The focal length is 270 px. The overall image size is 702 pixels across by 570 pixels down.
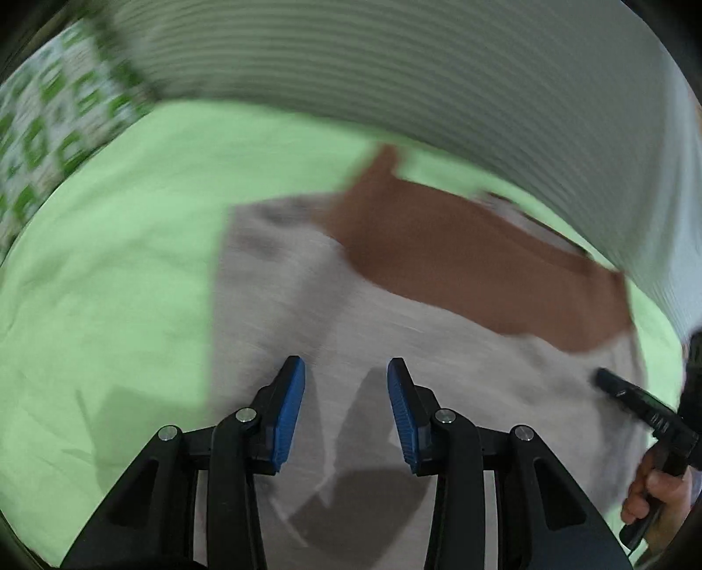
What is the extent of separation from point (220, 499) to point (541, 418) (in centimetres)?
16.5

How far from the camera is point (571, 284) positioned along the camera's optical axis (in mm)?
165

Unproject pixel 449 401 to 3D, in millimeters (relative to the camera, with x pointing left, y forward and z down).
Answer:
(-50, 117, 51)

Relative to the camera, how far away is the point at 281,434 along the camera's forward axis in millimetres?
73

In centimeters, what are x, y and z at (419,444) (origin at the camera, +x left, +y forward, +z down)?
(-2.2, 6.7, 4.3)

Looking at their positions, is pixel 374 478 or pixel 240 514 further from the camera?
pixel 374 478

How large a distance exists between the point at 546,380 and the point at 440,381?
7.9 cm

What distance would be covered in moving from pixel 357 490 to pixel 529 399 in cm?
10.7

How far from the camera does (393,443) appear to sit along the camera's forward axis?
10.5 cm

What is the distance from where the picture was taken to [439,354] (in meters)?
0.126

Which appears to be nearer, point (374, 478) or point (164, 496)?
point (164, 496)

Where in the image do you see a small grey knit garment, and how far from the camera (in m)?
(461,351), 0.128 m

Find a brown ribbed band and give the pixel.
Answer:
(474,259)

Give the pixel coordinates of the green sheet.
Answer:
(123, 281)

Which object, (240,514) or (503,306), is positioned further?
(503,306)

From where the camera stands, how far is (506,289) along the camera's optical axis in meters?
0.149

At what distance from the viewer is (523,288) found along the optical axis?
15.2cm

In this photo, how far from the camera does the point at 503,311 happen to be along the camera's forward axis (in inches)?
5.59

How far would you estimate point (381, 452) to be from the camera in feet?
0.338

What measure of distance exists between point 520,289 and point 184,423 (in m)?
0.200

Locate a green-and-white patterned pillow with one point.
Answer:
[53,114]
